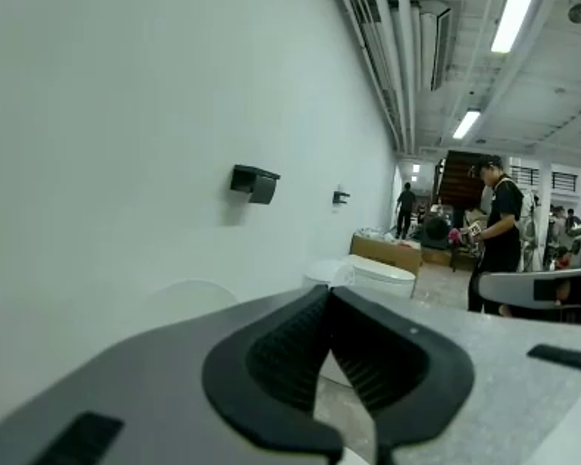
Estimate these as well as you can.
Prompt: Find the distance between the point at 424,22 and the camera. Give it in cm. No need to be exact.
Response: Estimated at 104 cm.

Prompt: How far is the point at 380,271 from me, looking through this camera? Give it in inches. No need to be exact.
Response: Estimated at 73 in.

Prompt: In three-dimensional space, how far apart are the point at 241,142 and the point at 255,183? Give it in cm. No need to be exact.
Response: Roughly 17 cm.

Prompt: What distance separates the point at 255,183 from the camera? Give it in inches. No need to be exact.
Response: Around 31 in.

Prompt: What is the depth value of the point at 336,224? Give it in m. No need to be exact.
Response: It's roughly 1.92 m from the lens.

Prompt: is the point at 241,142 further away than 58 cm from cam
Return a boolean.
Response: True

